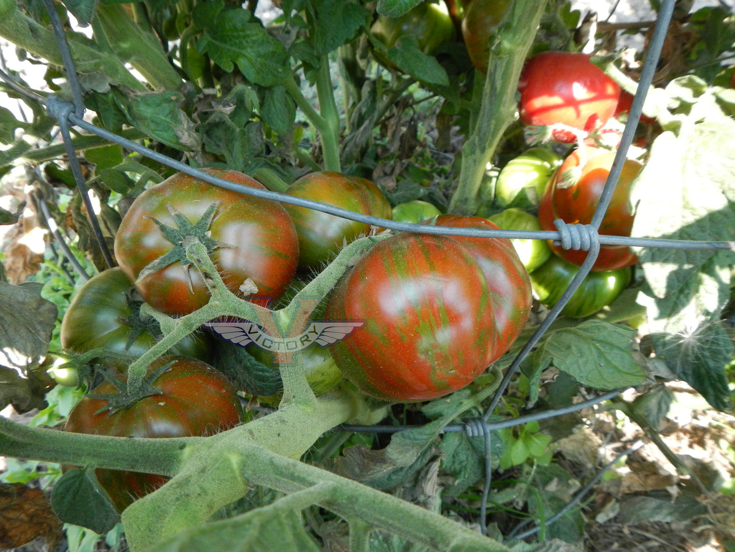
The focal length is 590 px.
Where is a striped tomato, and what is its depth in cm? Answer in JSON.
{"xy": [158, 418], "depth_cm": 24.3}
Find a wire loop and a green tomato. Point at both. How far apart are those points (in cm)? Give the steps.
Wire loop: pixel (576, 236), depth ≈ 22.6 cm
Green tomato: pixel (586, 292), depth ≈ 36.3 cm
Offset across the image ≈ 6.1 cm
Depth offset = 36.3 − 22.6 = 13.7 cm
Total distance = √(offset across the image² + depth offset²) = √(6.1² + 13.7²) = 15.0 cm
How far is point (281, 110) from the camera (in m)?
0.338
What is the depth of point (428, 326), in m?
0.227
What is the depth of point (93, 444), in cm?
19.7
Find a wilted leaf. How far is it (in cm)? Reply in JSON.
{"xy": [592, 354], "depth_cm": 29.5}
